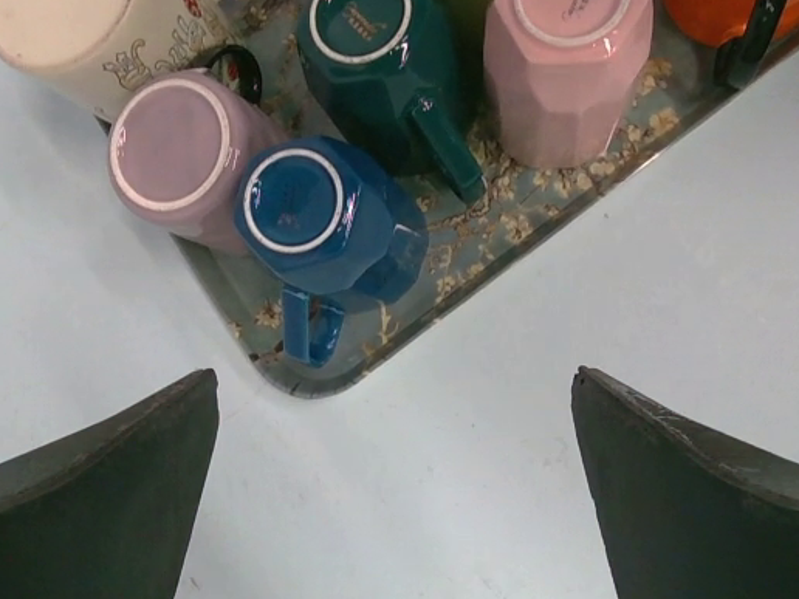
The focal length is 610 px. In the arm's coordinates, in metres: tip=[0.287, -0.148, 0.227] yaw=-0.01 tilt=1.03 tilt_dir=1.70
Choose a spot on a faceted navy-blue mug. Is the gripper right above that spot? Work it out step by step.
Faceted navy-blue mug: at (316, 212)
Going straight down, the gripper lands at: (479, 385)
Error right in the image ≈ -0.058 m
Error up in the image ≈ 0.075 m
Image right, in the arm's axes = (cos(yaw), sin(yaw)) = (cos(-0.01), sin(-0.01)) = (1.000, -0.010)
Image up, in the arm's axes = (-sin(yaw), cos(yaw)) = (0.010, 1.000)
Move = error right · image right + error up · image up = -0.058 · (1.000, -0.010) + 0.075 · (0.010, 1.000) = (-0.057, 0.076) m
Goal = tip + move = (0.287, -0.148) + (-0.057, 0.076) = (0.230, -0.072) m
Distance to move = √((-0.057)² + 0.076²) = 0.095 m
Lined up (within 0.02 m)? 0.095 ≥ 0.02, so no
